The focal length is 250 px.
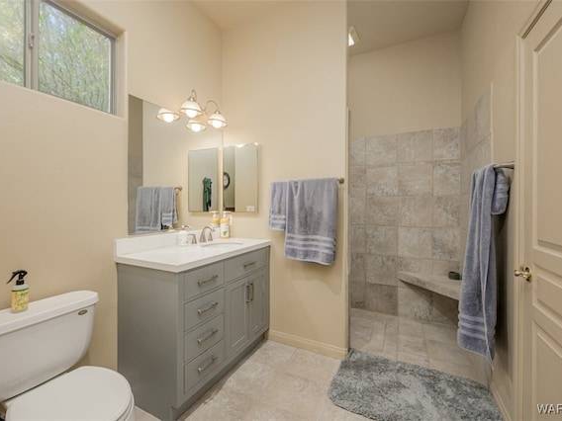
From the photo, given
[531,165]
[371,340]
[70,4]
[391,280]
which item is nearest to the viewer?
[531,165]

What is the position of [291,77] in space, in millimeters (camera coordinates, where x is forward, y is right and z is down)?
(2163, 87, -1142)

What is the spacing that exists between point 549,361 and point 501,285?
1.88 feet

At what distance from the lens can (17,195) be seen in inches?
45.8

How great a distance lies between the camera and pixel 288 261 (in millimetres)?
2179

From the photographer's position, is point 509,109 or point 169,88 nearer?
point 509,109

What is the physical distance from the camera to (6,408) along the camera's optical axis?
981mm

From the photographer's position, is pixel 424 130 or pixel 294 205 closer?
pixel 294 205

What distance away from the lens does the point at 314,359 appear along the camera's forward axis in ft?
6.52

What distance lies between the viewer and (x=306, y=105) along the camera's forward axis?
6.89 feet

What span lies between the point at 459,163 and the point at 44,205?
10.8 ft

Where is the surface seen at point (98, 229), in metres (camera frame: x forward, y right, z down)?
(1.48, -1.09, 0.12)

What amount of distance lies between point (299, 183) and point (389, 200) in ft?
4.32

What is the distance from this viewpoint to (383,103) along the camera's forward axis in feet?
9.45

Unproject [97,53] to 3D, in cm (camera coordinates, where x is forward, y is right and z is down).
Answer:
(158, -117, -100)

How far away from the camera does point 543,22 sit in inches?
41.2

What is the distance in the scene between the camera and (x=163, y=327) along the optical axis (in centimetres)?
136

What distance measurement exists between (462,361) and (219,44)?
3.47 m

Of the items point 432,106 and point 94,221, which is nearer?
point 94,221

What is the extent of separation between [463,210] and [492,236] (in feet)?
3.85

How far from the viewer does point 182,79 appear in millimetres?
2052

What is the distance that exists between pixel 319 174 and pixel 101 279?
5.44 feet

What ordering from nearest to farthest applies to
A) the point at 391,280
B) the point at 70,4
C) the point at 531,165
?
the point at 531,165 < the point at 70,4 < the point at 391,280
